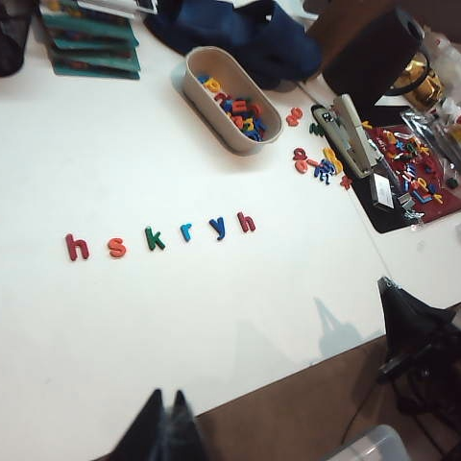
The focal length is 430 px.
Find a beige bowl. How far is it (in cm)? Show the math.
Pixel: (211, 61)
Endpoints: (189, 52), (266, 143)
Span in pixels = sqrt((266 - 189)^2 + (143 - 52)^2) = 119 px
Physical span: about 18.6 cm
Depth = focal length * physical span / span in pixels = 430 * 18.6 / 119 = 67.2 cm
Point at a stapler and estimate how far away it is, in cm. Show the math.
Pixel: (341, 124)
Endpoints: (332, 107), (364, 176)
Span in pixels = sqrt((364 - 332)^2 + (176 - 107)^2) = 76 px
Physical span: about 14.7 cm
Depth = focal length * physical span / span in pixels = 430 * 14.7 / 76 = 83.2 cm
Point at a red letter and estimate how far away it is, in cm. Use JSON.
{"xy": [115, 244], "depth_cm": 52.1}
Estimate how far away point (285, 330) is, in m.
0.587
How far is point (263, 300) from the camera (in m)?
0.592
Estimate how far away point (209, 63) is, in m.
0.727
